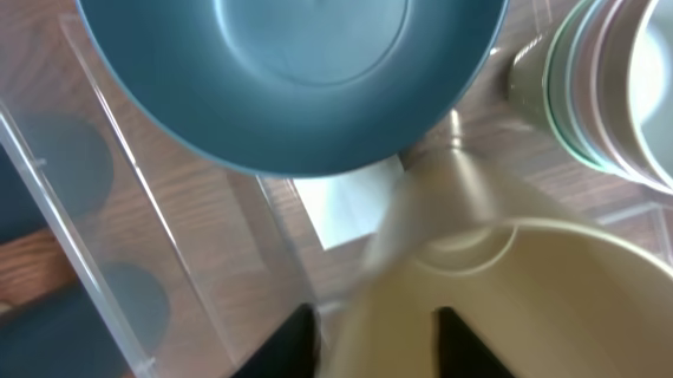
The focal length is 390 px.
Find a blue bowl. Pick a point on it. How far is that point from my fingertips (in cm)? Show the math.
Where the fingertips would meet: pixel (376, 321), depth: about 9.5 cm
Blue bowl: pixel (298, 70), depth: about 21.5 cm
Forward = object depth - fingertip depth = 21.5 - 9.5 = 12.0 cm
Right of the fingertips: about -4.5 cm
Down from the fingertips: about -9.9 cm
Total distance = sqrt(forward^2 + right^2 + down^2) = sqrt(12.0^2 + (-4.5)^2 + (-9.9)^2) = 16.2 cm
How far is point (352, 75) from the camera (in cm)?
21.4
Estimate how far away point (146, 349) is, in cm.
29.9
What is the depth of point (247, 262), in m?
0.277
